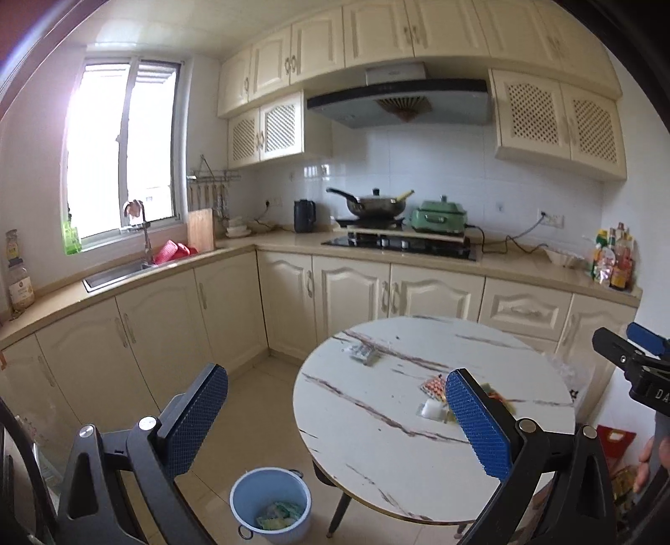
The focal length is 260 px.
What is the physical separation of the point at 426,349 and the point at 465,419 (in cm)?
42.4

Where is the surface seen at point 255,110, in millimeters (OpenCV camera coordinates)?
(-602, -1378, 1550)

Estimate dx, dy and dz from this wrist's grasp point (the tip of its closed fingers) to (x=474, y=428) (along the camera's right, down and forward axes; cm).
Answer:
(5.2, 1.5, -4.8)

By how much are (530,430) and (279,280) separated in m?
1.51

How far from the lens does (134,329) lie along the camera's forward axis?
91.6 centimetres

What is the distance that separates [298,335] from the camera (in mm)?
1583

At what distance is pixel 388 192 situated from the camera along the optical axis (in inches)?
63.27

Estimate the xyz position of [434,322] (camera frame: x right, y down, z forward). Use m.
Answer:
(0.231, 0.060, 0.608)

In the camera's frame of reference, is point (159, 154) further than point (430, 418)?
Yes

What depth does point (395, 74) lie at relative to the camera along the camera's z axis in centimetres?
97.6

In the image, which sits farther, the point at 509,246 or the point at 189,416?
the point at 509,246

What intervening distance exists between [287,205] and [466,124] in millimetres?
1441

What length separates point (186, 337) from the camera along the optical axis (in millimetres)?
1185

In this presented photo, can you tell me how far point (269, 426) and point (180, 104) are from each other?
2285 millimetres

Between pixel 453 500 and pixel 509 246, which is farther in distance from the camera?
pixel 509 246

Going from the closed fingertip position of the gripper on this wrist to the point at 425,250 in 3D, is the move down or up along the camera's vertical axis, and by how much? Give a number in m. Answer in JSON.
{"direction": "up", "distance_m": 0.249}

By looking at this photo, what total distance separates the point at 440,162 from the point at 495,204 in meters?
0.41

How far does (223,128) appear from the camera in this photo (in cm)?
167.2

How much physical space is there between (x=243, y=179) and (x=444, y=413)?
219.9 cm

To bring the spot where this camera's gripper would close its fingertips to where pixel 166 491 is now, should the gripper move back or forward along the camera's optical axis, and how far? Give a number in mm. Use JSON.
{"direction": "back", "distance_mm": 89}

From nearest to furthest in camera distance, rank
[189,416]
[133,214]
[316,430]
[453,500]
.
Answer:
[189,416]
[453,500]
[316,430]
[133,214]

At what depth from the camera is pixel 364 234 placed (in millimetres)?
1411

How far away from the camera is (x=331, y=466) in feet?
0.85

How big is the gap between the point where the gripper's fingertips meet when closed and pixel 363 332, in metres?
0.44

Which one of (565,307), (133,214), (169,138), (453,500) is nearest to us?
(453,500)

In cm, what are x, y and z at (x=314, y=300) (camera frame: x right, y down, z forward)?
(-12.0, 1.8, 142.6)

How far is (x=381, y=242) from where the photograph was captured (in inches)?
49.85
